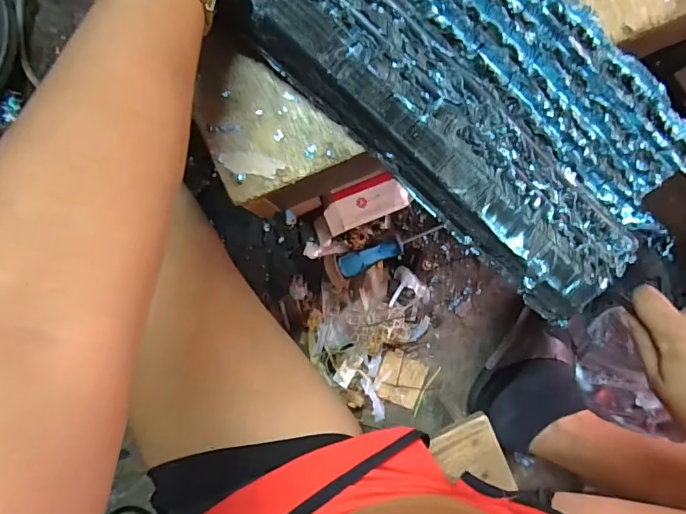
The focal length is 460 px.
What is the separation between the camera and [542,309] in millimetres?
361

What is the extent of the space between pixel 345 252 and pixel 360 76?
35.8 centimetres

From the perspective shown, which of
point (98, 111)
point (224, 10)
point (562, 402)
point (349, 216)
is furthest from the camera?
point (349, 216)

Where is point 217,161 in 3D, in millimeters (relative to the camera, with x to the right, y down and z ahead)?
(-90, -69, 342)

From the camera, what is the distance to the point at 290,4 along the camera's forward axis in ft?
1.01

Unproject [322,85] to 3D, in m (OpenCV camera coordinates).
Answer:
(-0.013, -0.117, 0.319)

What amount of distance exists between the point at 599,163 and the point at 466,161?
0.337ft

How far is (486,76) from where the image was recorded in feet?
1.05

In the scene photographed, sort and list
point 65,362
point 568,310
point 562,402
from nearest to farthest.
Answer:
point 65,362, point 568,310, point 562,402

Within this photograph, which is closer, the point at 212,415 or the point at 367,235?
the point at 212,415

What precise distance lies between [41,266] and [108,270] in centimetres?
2.3

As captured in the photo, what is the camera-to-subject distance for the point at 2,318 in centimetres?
16.4

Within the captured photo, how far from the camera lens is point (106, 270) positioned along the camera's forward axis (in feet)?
0.63

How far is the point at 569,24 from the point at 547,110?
0.06 metres

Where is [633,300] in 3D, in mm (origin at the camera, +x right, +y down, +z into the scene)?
(215, 32, 330)

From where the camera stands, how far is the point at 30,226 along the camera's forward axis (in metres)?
0.18

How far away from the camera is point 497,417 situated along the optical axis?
574mm

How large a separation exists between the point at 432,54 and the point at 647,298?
0.23m

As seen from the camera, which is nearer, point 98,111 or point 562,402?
point 98,111

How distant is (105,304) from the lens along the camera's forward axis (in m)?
0.19

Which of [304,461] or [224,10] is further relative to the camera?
[304,461]

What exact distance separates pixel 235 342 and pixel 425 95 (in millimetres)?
253

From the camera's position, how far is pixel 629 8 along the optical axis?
346 mm
